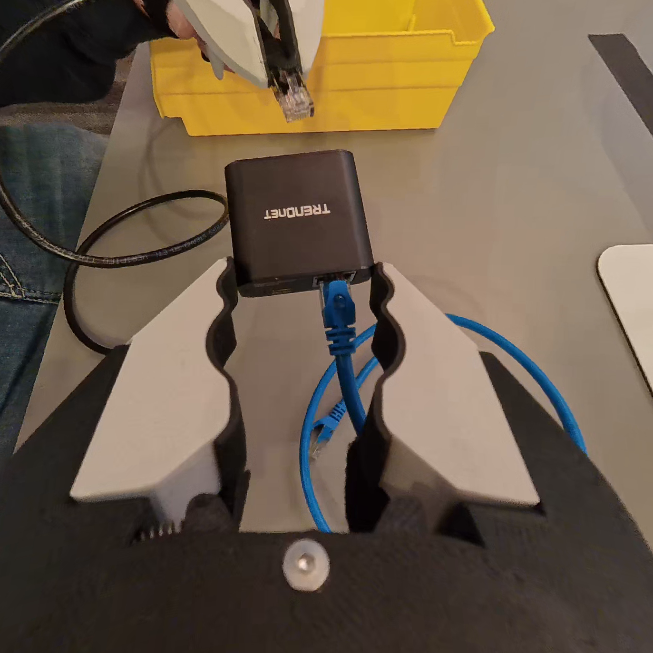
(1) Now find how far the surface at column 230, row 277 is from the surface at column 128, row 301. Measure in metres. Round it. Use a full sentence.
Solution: Measured in 3D, the distance from the surface at column 128, row 301 to the surface at column 230, row 277 is 0.23 m.
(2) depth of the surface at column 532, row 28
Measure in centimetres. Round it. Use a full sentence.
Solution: The surface at column 532, row 28 has a depth from the camera of 49 cm.
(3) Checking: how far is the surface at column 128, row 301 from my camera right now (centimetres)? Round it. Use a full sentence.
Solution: Relative to the camera, the surface at column 128, row 301 sits at a depth of 30 cm.
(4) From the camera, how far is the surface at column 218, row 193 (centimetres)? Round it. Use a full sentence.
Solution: The depth of the surface at column 218, row 193 is 35 cm.
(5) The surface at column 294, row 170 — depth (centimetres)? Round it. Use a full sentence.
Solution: The estimated depth of the surface at column 294, row 170 from the camera is 14 cm.
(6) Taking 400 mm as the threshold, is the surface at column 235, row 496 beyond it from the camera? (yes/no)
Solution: No.
